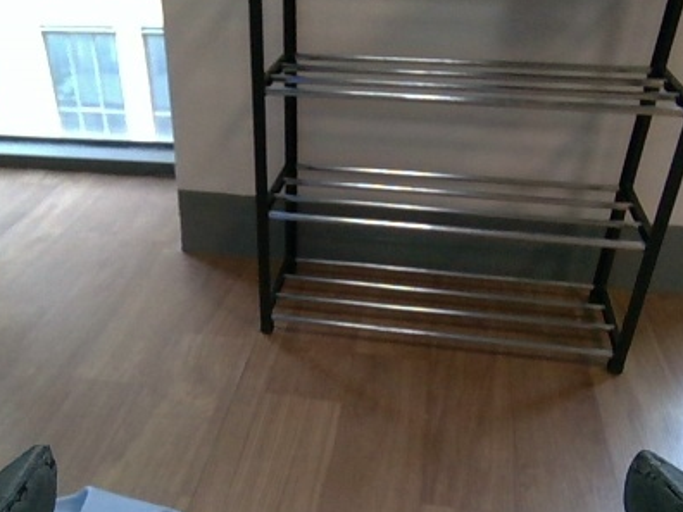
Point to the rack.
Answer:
(457, 195)

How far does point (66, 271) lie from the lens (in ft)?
3.831

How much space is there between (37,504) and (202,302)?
1036 mm

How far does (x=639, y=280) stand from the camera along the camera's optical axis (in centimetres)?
90.0

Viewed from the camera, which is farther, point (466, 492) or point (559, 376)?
point (559, 376)

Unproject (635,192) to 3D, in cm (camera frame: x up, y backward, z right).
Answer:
(9.4, -108.2, 44.1)

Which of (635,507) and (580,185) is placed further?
(580,185)

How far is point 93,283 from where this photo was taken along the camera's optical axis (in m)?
1.136

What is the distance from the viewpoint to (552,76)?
3.201 ft

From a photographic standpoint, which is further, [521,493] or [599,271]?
[599,271]

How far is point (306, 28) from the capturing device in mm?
990

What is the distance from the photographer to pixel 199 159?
113.9cm

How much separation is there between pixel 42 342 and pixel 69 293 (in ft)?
0.461

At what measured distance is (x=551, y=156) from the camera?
3.500 feet

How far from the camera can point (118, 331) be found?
1.012 meters

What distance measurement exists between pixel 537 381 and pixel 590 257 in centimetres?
29.8

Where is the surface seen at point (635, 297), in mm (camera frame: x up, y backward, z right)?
(-55, -921, 380)

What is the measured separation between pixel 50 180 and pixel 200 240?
1.815 feet
